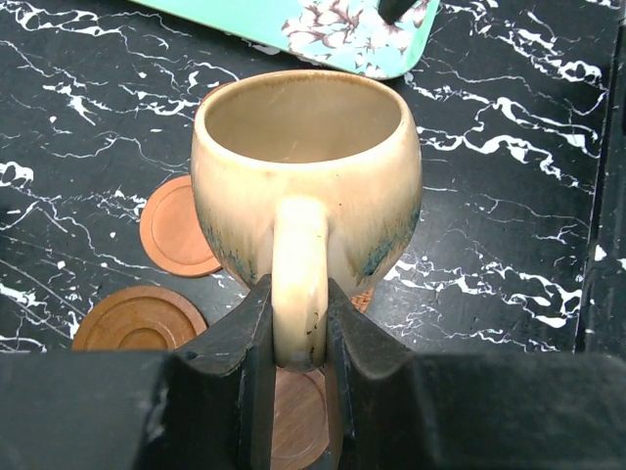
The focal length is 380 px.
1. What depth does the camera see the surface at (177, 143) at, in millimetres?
349 millimetres.
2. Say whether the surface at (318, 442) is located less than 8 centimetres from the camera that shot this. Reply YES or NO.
YES.
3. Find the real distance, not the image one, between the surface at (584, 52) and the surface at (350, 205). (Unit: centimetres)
41.6 centimetres.
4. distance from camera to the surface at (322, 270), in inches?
4.5 inches.
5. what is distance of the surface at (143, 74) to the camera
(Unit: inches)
14.2 inches.
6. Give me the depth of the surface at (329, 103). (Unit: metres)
0.188 metres.
